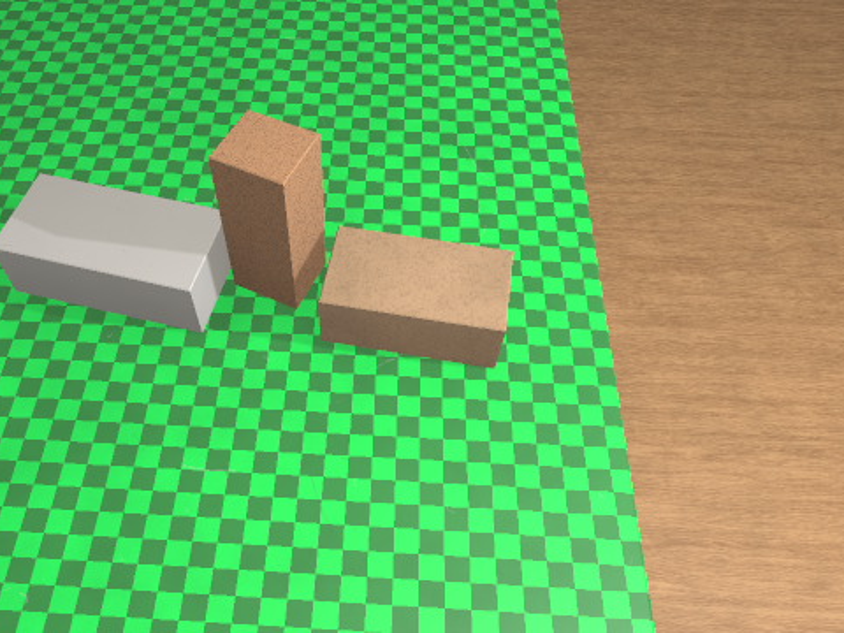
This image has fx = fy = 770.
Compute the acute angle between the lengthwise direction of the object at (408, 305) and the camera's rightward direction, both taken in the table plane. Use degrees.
about 8 deg
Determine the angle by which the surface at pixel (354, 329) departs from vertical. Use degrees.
about 0 deg
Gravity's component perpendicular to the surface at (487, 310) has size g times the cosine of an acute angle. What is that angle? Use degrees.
about 0 deg
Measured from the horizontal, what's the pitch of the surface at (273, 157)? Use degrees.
about 0 deg
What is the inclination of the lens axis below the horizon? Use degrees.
about 56 deg
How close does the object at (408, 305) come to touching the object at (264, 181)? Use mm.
about 9 mm
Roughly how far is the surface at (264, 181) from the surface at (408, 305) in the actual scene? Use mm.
about 111 mm
